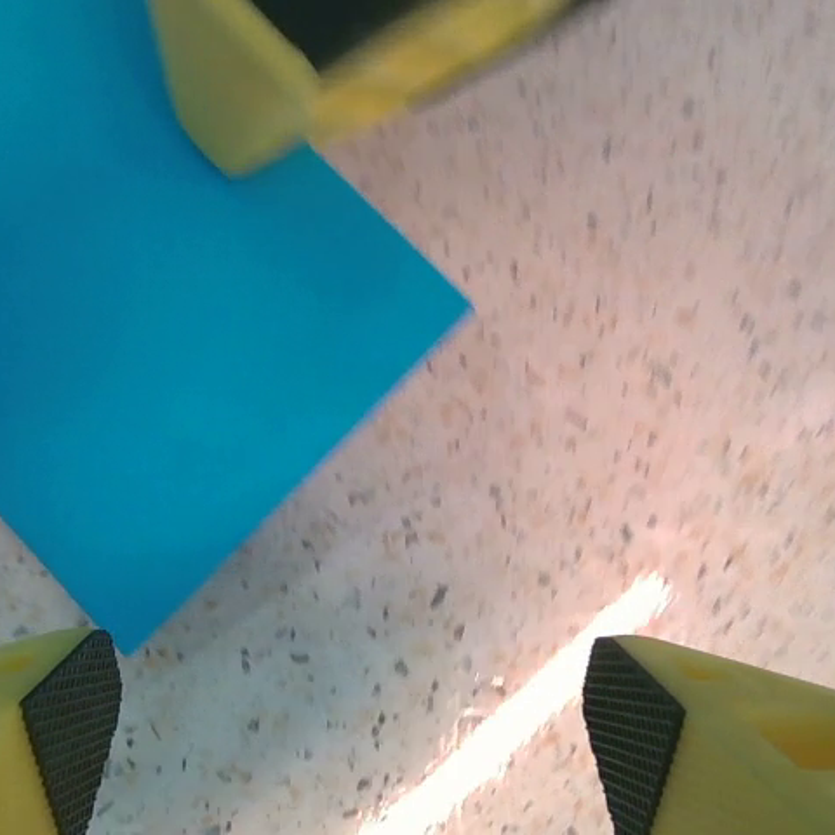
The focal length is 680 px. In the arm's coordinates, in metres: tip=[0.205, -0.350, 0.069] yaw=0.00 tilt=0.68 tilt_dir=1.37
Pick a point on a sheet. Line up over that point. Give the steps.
Sheet: pixel (84, 331)
Spot straight below the gripper: (311, 621)
Gap right in the picture ≈ -0.050 m
Gap up in the picture ≈ 0.060 m
Picture right, in the arm's axes = (cos(yaw), sin(yaw)) = (cos(0.00), sin(0.00)) = (1.000, 0.000)
Picture up, in the arm's axes = (-sin(yaw), cos(yaw)) = (0.000, 1.000)
Move = gap right × picture right + gap up × picture up = -0.050 × (1.000, 0.000) + 0.060 × (0.000, 1.000) = (-0.050, 0.060) m
New position = tip + move = (0.205, -0.350) + (-0.050, 0.060) = (0.155, -0.290) m
Distance to move = √((-0.050)² + 0.060²) = 0.078 m
Already lined up (within 0.02 m)? 0.078 ≥ 0.02, so no
